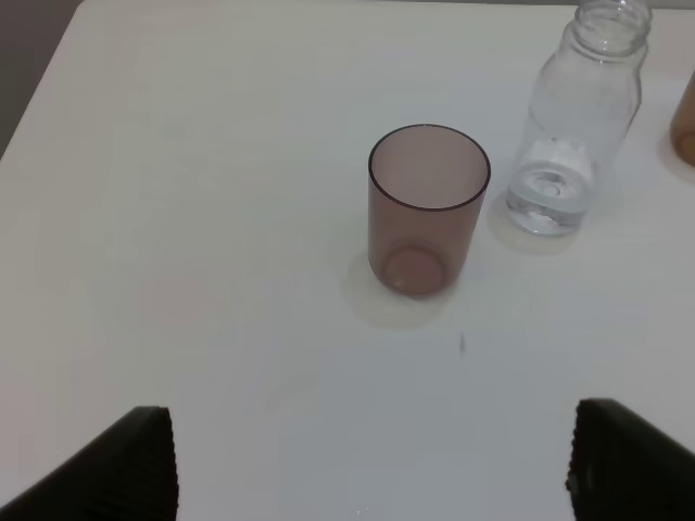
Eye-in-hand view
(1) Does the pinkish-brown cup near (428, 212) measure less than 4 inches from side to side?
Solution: Yes
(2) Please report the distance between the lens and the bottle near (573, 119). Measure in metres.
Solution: 0.391 metres, roughly.
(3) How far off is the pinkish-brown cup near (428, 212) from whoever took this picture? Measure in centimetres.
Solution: 33.7 centimetres.
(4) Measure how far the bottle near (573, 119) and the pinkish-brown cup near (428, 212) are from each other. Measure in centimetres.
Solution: It's about 12.1 centimetres.
